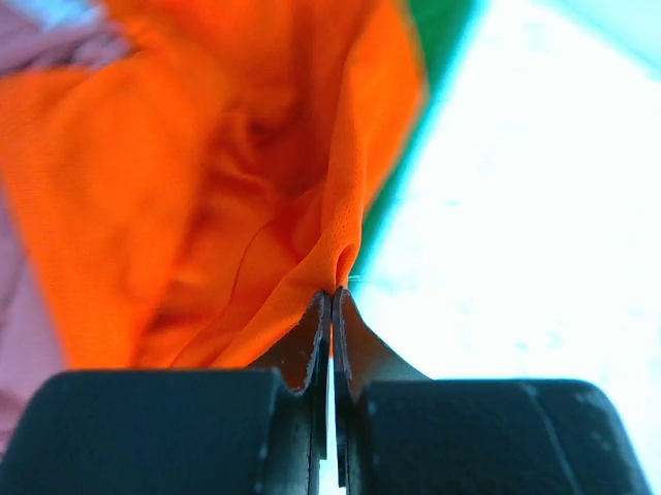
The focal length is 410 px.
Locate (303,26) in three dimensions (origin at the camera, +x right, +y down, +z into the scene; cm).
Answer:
(-1.9, -12.9, 23.2)

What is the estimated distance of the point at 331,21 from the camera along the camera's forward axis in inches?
8.87

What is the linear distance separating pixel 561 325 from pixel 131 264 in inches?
13.62

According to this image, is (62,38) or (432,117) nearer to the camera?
(62,38)

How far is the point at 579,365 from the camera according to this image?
373 millimetres

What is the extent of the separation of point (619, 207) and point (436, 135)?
203 mm

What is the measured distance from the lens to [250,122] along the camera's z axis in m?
0.24

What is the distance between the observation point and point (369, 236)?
0.922 feet

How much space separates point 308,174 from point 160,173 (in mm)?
81

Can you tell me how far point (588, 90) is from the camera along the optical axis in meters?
0.33

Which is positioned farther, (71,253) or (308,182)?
(308,182)

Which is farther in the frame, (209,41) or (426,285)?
(426,285)

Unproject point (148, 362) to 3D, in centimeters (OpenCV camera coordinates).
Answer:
(-10.1, 6.1, 21.7)

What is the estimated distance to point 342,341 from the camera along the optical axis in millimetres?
96

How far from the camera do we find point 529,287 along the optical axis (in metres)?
0.34

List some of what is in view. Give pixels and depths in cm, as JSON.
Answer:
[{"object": "orange shirt", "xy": [207, 187], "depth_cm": 23.2}, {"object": "dusty rose shirt", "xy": [21, 340], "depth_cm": 19.2}]

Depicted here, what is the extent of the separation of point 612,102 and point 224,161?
12.94 inches

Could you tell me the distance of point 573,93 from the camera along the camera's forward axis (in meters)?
0.33
